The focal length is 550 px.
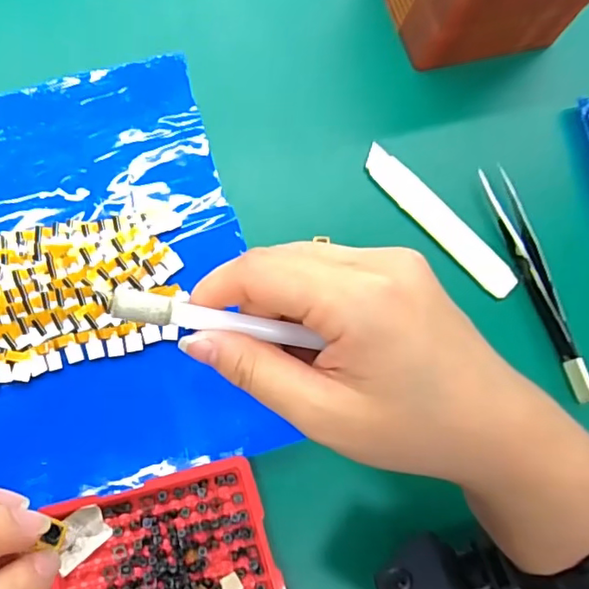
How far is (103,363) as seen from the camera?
0.851ft

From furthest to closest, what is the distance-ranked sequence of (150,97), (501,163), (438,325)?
(501,163) > (150,97) > (438,325)

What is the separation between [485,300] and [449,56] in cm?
14.0

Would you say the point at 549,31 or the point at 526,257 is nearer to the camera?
the point at 526,257

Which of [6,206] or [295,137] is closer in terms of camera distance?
[6,206]

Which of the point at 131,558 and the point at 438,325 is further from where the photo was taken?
the point at 131,558

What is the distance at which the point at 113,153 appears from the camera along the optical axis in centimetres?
29.7

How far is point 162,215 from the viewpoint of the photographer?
0.288 metres

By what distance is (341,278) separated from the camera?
173 mm

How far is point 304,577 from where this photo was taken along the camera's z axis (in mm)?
254

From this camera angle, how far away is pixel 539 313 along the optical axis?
1.029 ft

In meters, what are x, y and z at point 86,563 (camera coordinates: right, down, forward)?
(-0.094, 0.122, 0.226)

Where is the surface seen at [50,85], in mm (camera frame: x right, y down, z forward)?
(-139, -118, 302)

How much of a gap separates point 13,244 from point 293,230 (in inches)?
5.78

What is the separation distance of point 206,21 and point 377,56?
10.3cm

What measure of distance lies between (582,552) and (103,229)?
0.241 metres

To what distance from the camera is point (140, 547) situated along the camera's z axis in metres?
0.233

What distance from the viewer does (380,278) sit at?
173 mm

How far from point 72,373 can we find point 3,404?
0.119 ft

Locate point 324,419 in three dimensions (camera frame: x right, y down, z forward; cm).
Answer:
(0.8, 4.1, 18.0)

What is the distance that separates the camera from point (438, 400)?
17.7 centimetres

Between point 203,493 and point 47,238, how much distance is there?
15.1 centimetres

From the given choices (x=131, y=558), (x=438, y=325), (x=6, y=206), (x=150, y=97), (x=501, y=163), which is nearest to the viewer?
(x=438, y=325)
